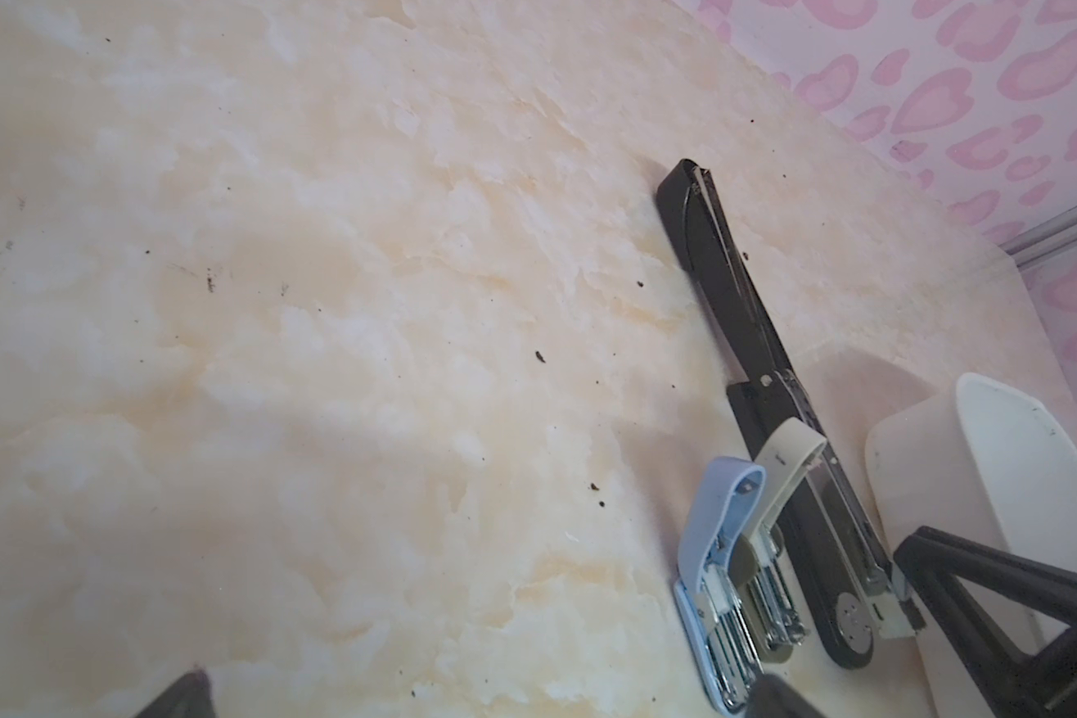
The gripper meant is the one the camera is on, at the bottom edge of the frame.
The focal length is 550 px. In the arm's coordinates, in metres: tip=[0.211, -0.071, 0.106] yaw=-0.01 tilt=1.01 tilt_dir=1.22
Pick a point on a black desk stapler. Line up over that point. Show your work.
Black desk stapler: pixel (862, 608)
Spot straight below the gripper: (317, 696)
Offset right in the picture: about 0.276 m
Offset up in the picture: about 0.034 m
Picture right, in the arm's axes = (cos(yaw), sin(yaw)) = (cos(-0.01), sin(-0.01)) = (1.000, -0.010)
Picture up, in the arm's axes = (-sin(yaw), cos(yaw)) = (0.010, 1.000)
Move = offset right * picture right + offset up * picture up = 0.276 * (1.000, -0.010) + 0.034 * (0.010, 1.000) = (0.276, 0.031) m
New position = tip + move = (0.211, -0.071) + (0.276, 0.031) = (0.487, -0.040) m
Length of the move = sqrt(0.276^2 + 0.031^2) = 0.278 m
Lined up before moving (within 0.02 m)? 0.278 >= 0.02, so no
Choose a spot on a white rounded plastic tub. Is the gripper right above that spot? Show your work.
White rounded plastic tub: pixel (977, 468)
Spot straight below the gripper: (317, 696)
Offset right in the picture: about 0.336 m
Offset up in the picture: about 0.100 m
Picture right, in the arm's axes = (cos(yaw), sin(yaw)) = (cos(-0.01), sin(-0.01)) = (1.000, -0.010)
Picture up, in the arm's axes = (-sin(yaw), cos(yaw)) = (0.010, 1.000)
Move = offset right * picture right + offset up * picture up = 0.336 * (1.000, -0.010) + 0.100 * (0.010, 1.000) = (0.337, 0.097) m
New position = tip + move = (0.211, -0.071) + (0.337, 0.097) = (0.548, 0.026) m
Length of the move = sqrt(0.337^2 + 0.097^2) = 0.351 m
Lined up (within 0.02 m)? 0.351 >= 0.02, so no
